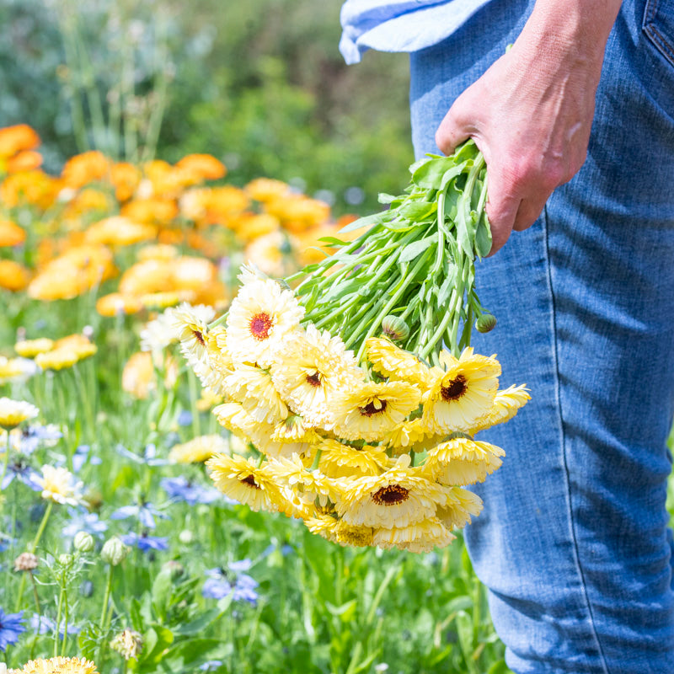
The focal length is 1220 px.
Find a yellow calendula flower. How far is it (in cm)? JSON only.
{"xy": [393, 498], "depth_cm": 58.6}
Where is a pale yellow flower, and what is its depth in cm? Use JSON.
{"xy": [314, 374], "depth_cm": 58.1}
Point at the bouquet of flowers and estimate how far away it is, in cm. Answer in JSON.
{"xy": [366, 374], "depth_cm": 58.9}
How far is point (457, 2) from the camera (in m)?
0.710
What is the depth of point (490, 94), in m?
0.630
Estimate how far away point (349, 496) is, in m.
0.578
